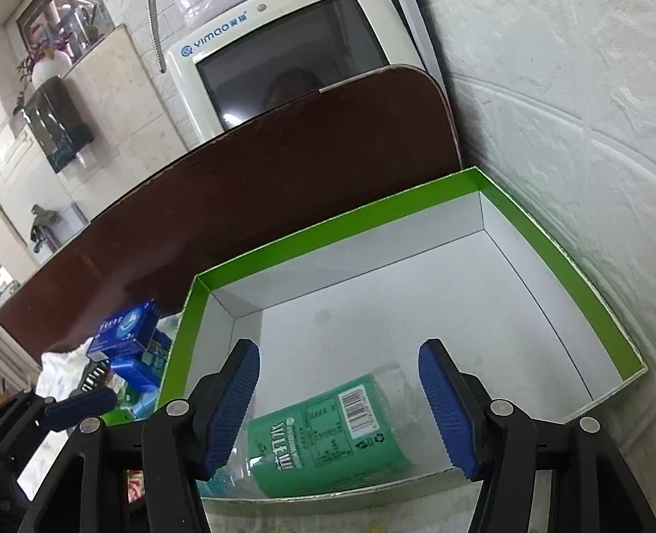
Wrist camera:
**Question:** Tell which is farther away: point x=188, y=354 or point x=113, y=28. Answer in a sentence.
**Answer:** I think point x=113, y=28.

**Question:** Need depth of point x=421, y=522 from the camera. Answer in a sentence.
**Answer:** That's 13.1cm.

**Question:** point x=382, y=95 vs point x=390, y=316, which is further away
Tell me briefly.
**Answer:** Looks like point x=390, y=316.

